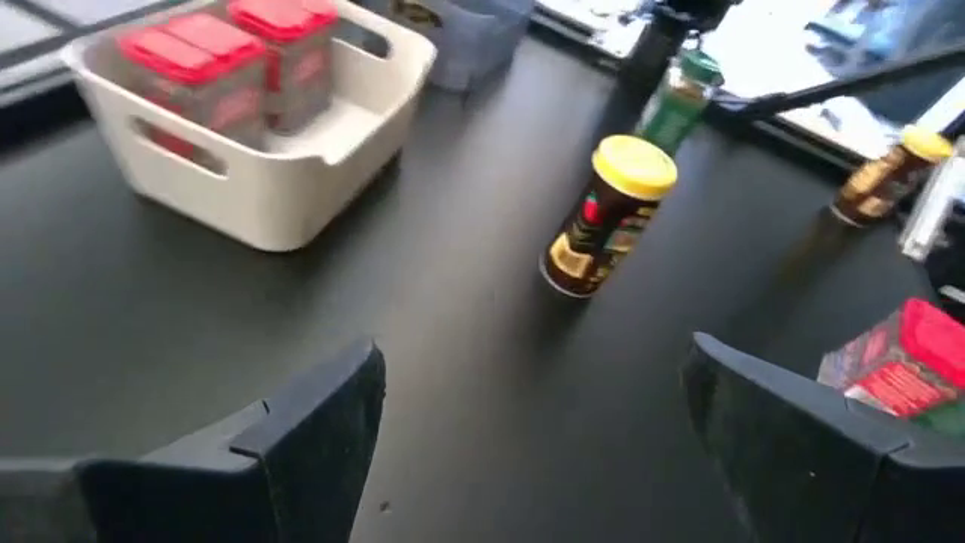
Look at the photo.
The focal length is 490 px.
Query: Is a small rightward camera yaw a good way to centre the green-lidded jar seen at x=695, y=77?
A: no
B: yes
Result: B: yes
Query: Does a rightward nudge carry the white plastic bin seen at x=269, y=201 toward the centre or away from the centre of the image?
A: away from the centre
B: toward the centre
Result: B: toward the centre
Query: If you read the image row by row starting at the top edge, which of the yellow-lidded jar seen at x=635, y=171 or the green-lidded jar seen at x=695, y=77 comes up first?
A: the green-lidded jar
B: the yellow-lidded jar
Result: A: the green-lidded jar
